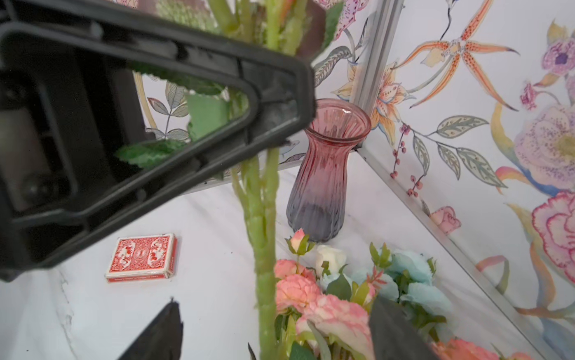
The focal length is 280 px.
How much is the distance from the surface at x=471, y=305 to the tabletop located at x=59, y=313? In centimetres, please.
60.3
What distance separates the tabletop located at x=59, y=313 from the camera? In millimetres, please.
383
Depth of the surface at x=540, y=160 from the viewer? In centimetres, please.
38.7
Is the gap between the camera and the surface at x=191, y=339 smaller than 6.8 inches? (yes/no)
No.
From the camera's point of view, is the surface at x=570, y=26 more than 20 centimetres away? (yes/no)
Yes.
